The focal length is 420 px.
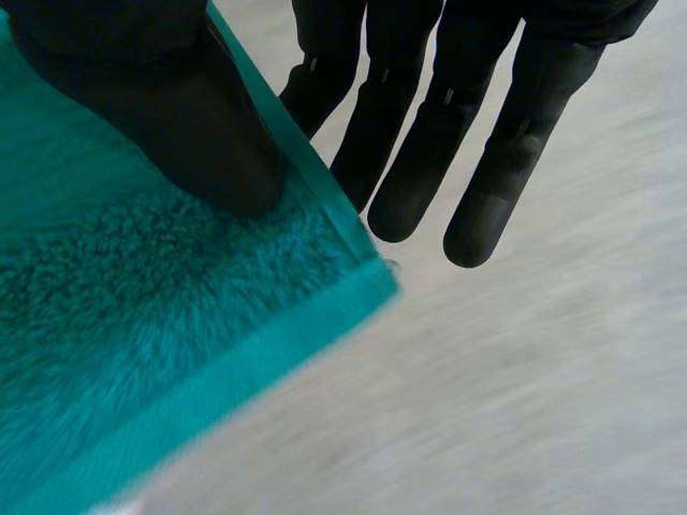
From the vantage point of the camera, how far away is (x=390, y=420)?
579 millimetres

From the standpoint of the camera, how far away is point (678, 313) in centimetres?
60.8

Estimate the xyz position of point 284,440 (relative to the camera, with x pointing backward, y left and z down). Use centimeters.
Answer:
(-56.7, 7.4, 25.1)

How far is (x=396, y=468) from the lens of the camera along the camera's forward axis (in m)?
0.59

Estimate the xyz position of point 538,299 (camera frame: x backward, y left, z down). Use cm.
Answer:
(-57.9, -27.3, 6.3)

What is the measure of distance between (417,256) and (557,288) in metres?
0.21

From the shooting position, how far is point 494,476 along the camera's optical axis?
607 millimetres

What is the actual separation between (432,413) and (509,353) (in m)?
0.14

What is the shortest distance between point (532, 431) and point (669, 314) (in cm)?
26.1

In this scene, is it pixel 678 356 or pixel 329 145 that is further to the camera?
pixel 678 356

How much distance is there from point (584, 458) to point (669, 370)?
0.18m

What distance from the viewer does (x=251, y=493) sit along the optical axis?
0.57m

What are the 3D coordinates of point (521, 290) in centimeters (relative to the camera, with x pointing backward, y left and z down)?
(-57.5, -24.7, 4.9)

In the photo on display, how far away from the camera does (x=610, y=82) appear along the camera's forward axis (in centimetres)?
55.1

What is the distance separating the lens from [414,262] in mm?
554

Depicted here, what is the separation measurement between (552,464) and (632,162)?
44.4 centimetres

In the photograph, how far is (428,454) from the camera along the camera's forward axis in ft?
1.94

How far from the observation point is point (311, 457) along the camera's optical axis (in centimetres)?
57.4

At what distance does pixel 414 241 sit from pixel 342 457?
311 millimetres
